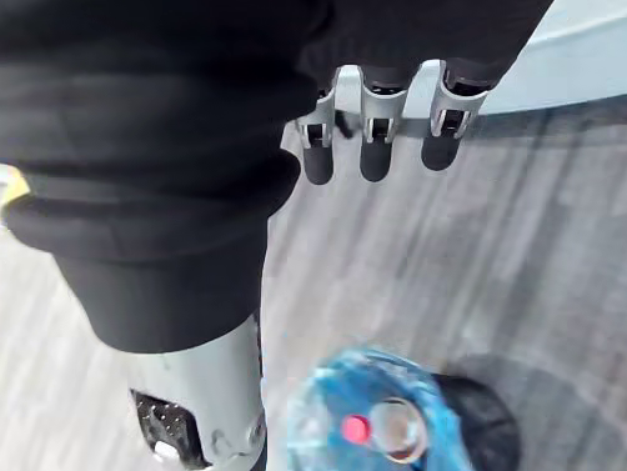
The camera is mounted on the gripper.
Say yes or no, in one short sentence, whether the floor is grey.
Yes, the floor is grey with a streaky, wood-like pattern.

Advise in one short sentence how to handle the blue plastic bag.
Grip it gently by its gathered edge so the thin plastic doesn't tear and the contents don't spill.

Of the surface at (200, 326) and the surface at (442, 370), which lies nearer to the camera?
The surface at (200, 326).

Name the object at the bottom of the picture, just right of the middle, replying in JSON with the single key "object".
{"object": "blue plastic bag"}

What's the range from the camera to the red cap at (355, 429)?
16.8 inches.

